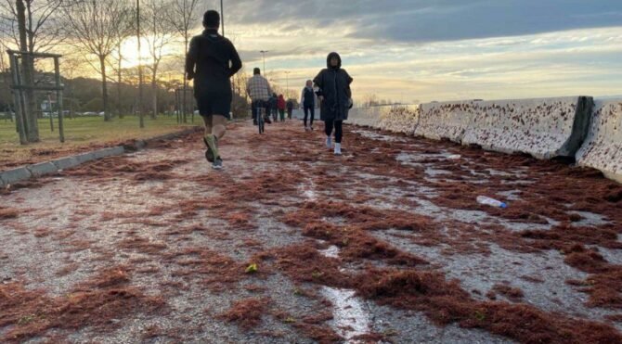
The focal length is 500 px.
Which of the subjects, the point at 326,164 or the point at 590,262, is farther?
the point at 326,164

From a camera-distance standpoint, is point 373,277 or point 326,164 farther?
point 326,164

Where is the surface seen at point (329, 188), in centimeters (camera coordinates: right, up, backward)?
(21, -20, -596)

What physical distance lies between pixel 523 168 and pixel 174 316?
6517mm

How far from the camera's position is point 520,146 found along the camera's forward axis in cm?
897

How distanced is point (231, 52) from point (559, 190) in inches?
203

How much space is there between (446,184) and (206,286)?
4.07 m

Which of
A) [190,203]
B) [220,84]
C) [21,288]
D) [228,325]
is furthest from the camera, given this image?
[220,84]

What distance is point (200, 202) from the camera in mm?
5090

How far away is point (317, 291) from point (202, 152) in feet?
27.3

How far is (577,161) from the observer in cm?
716

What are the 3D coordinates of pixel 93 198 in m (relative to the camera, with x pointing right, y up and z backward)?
(-2.33, -0.29, -5.39)

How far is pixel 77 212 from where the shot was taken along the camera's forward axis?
4715 mm

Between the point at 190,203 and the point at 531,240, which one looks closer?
the point at 531,240

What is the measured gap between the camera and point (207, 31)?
7.94 m

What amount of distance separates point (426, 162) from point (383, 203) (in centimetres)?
374

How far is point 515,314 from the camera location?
2.42m

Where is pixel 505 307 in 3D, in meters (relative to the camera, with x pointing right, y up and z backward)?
(0.97, -0.68, -2.51)

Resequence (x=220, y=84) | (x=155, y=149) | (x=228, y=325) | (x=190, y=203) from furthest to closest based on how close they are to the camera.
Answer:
(x=155, y=149) → (x=220, y=84) → (x=190, y=203) → (x=228, y=325)

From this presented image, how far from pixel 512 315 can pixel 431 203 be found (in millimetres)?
2732

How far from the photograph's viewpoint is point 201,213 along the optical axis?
4609 mm

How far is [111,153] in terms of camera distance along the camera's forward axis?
998 cm

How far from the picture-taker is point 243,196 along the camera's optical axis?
5453 mm
